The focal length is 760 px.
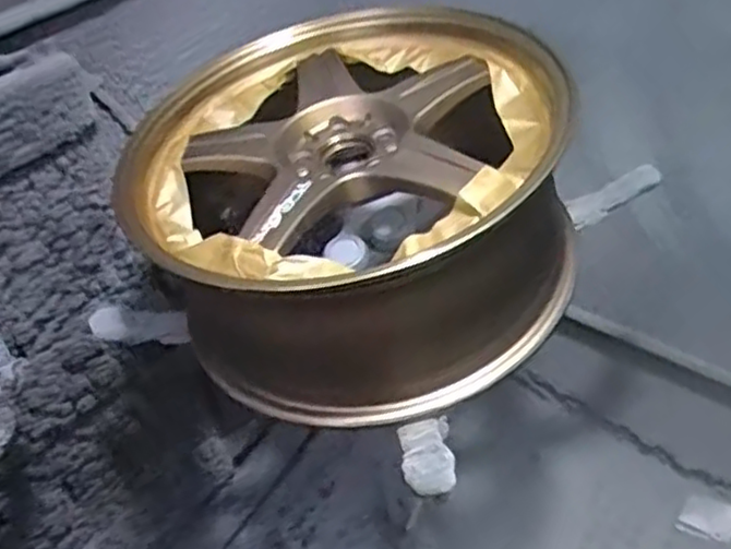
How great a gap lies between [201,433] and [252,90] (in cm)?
77.2

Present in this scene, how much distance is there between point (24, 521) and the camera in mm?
1160

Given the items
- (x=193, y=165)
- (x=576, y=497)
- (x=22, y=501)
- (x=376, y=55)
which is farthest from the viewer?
(x=576, y=497)

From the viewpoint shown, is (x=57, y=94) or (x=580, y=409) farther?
(x=580, y=409)

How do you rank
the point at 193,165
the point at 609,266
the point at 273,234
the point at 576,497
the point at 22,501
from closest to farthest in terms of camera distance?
1. the point at 273,234
2. the point at 193,165
3. the point at 22,501
4. the point at 609,266
5. the point at 576,497

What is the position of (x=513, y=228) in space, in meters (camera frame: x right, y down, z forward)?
(0.169, -0.052, 0.862)

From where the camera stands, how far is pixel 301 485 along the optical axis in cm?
161.5

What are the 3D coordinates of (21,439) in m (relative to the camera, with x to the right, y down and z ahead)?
(-0.482, 0.231, 1.068)

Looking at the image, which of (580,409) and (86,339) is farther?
(580,409)

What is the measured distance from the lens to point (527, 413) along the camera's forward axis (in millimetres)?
1681

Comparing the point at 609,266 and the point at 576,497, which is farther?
the point at 576,497

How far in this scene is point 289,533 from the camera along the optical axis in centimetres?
155.1

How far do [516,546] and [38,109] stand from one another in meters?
1.184

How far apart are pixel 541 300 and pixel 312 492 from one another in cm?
91.0

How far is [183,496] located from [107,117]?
0.778 meters

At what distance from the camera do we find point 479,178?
0.736m

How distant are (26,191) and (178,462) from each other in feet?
2.247

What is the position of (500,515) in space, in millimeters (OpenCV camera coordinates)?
(281, 503, 1564)

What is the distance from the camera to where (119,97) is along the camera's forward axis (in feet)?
3.560

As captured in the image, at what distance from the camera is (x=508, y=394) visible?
1.685 metres

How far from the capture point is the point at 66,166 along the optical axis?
3.283ft

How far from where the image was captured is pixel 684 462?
158.6cm

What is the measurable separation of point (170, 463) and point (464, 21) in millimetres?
968
